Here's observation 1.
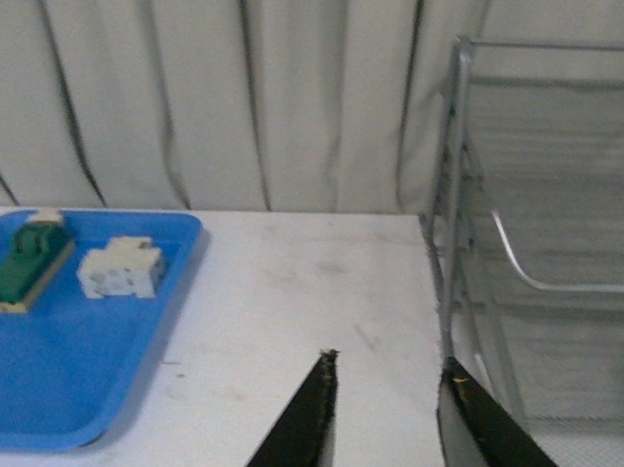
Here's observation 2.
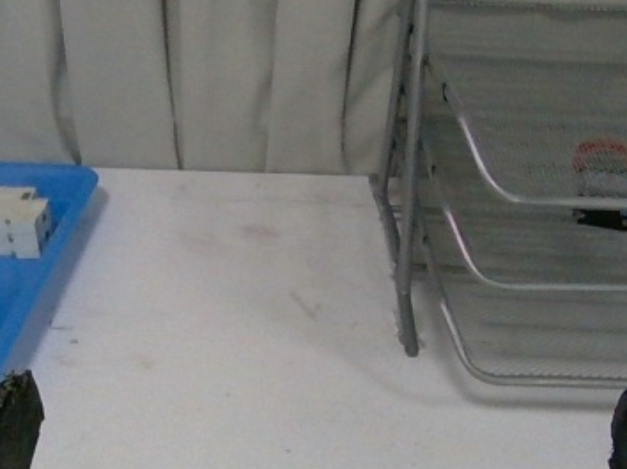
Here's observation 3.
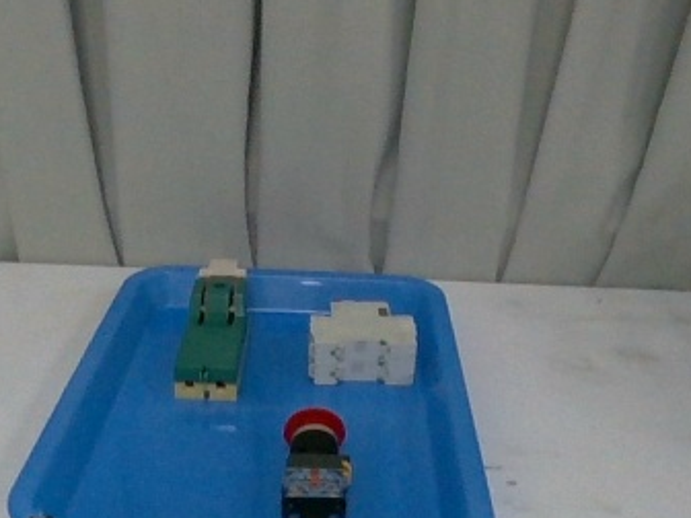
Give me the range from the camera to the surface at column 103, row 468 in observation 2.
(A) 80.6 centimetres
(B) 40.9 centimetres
(B) 40.9 centimetres
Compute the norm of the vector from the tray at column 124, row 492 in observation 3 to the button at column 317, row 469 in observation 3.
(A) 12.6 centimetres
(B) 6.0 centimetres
(A) 12.6 centimetres
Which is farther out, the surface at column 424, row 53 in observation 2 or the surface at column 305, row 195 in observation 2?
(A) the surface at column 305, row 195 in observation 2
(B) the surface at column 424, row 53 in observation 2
(A) the surface at column 305, row 195 in observation 2
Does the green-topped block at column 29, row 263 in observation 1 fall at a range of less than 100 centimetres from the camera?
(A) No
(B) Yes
(B) Yes
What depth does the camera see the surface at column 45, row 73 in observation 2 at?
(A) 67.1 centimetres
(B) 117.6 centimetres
(A) 67.1 centimetres
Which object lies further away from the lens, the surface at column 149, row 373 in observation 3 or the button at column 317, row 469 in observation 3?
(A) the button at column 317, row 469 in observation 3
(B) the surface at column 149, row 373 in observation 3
(B) the surface at column 149, row 373 in observation 3
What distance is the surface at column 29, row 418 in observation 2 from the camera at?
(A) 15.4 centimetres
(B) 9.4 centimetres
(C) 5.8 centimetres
(B) 9.4 centimetres
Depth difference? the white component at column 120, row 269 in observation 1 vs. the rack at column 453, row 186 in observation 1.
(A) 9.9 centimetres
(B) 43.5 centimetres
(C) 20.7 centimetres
(A) 9.9 centimetres
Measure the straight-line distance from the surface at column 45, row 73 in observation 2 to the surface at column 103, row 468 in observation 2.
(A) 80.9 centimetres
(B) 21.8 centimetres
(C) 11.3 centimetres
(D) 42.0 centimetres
(D) 42.0 centimetres
